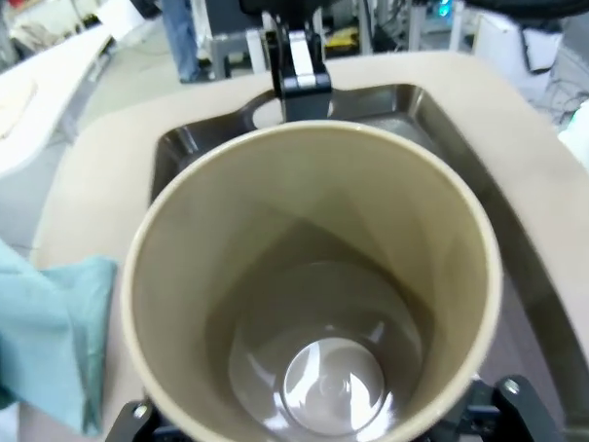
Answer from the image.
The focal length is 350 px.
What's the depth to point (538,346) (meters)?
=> About 0.197 meters from the camera.
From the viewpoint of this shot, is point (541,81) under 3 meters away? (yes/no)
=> yes
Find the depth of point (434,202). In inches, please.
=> Looks like 4.1 inches.
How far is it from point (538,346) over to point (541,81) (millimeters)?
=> Around 2267 millimeters, point to point.
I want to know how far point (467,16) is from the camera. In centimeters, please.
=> Maybe 201.6 centimeters.
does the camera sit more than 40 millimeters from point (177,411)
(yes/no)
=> yes
